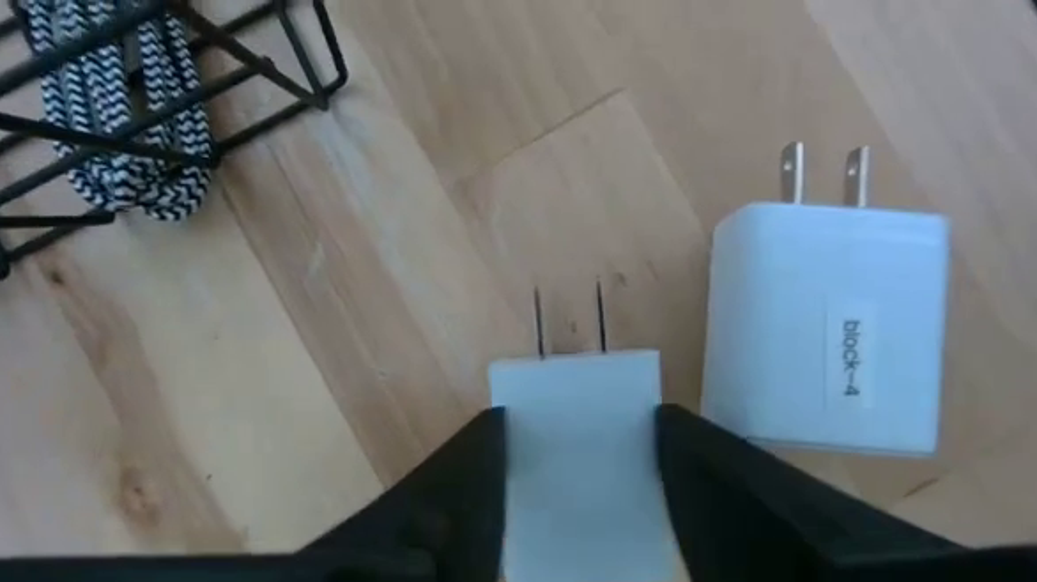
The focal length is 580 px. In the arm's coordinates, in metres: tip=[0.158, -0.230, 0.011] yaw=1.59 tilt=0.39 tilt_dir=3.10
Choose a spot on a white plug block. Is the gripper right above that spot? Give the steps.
White plug block: pixel (581, 464)
Going straight down, the gripper lands at: (577, 423)
Gap right in the picture ≈ 0.000 m
Gap up in the picture ≈ -0.006 m
Picture right, in the arm's axes = (cos(yaw), sin(yaw)) = (cos(1.59), sin(1.59)) = (-0.019, 1.000)
Picture up, in the arm's axes = (-sin(yaw), cos(yaw)) = (-1.000, -0.019)
Move = gap right × picture right + gap up × picture up = 0.000 × (-0.019, 1.000) + (-0.006) × (-1.000, -0.019) = (0.006, 0.000) m
Goal = tip + move = (0.158, -0.230) + (0.006, 0.000) = (0.164, -0.230) m
Length of the move = √(0.006² + 0.000²) = 0.006 m
Lined up (within 0.02 m)? 0.006 < 0.02, so yes
